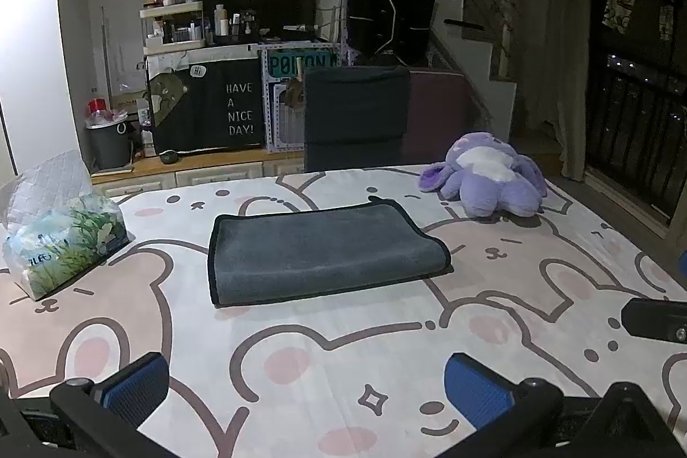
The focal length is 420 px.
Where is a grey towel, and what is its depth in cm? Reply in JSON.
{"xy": [325, 249], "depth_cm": 54.6}
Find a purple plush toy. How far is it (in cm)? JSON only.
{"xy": [487, 178], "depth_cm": 62.5}
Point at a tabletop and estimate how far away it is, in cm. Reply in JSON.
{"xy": [308, 366], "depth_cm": 39.8}
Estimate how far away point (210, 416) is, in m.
0.35
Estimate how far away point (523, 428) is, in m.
0.07
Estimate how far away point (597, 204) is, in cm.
231.5
